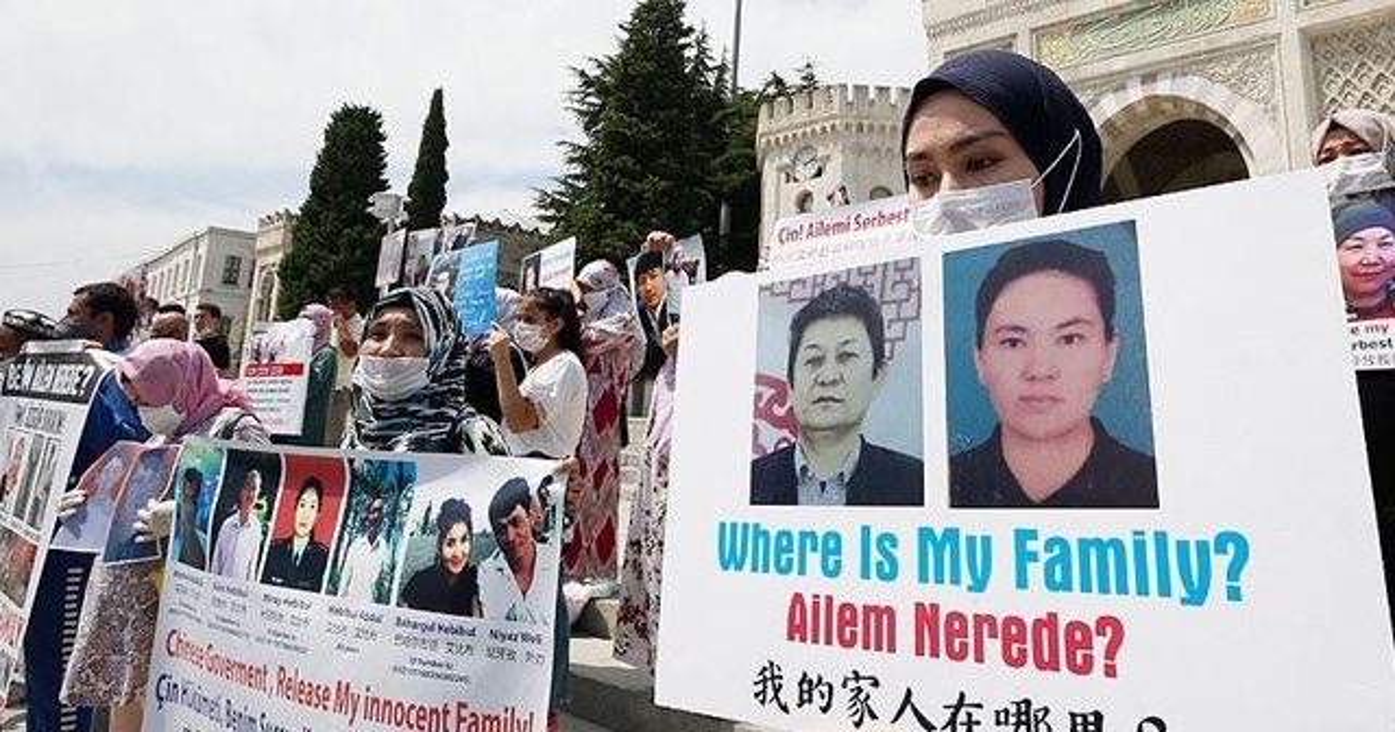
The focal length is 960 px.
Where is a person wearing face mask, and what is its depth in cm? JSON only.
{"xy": [602, 417], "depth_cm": 429.1}
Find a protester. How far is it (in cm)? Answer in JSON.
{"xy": [650, 480], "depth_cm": 355.9}
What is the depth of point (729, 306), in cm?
161.7
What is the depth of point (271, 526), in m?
2.396
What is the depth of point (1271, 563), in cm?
116.1
